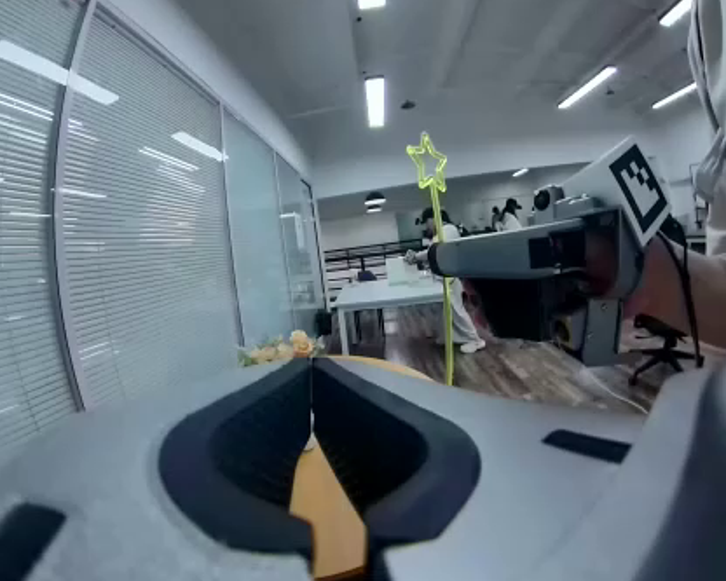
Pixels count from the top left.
the point at x=438, y=358 range from camera:
2.58 meters.
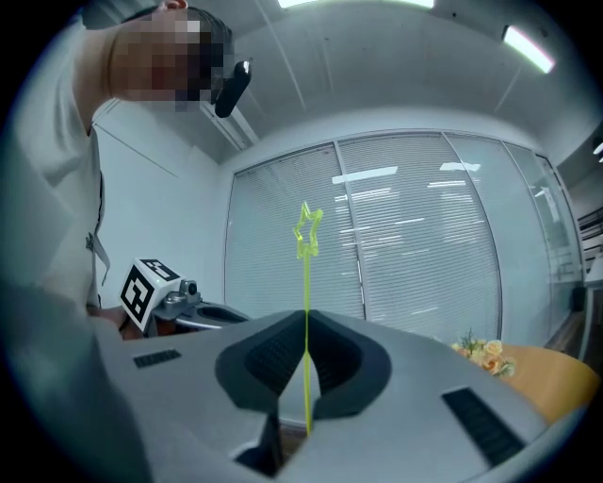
the point at x=427, y=209 range from camera:
0.77 meters.
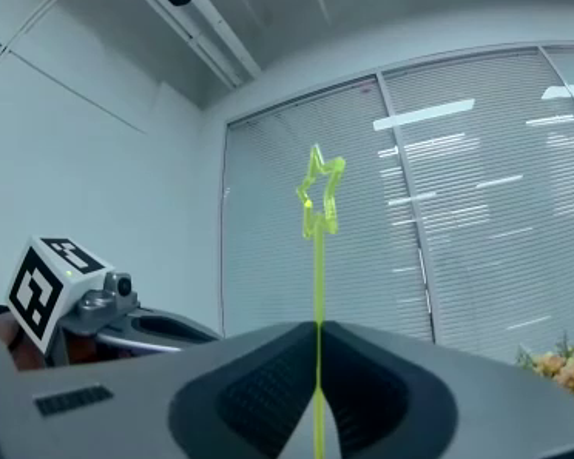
the point at x=440, y=190 range from camera:
0.90 meters.
